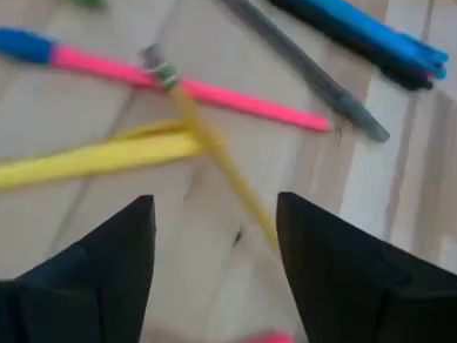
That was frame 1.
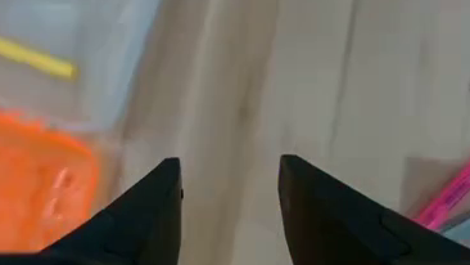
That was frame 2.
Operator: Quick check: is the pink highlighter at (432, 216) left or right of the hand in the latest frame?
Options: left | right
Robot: right
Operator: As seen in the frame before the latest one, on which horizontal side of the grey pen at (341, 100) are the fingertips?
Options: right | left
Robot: left
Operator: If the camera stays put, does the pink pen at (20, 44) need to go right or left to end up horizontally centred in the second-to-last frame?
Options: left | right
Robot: right
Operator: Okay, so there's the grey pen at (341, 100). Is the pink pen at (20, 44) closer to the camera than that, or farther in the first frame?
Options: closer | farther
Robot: closer
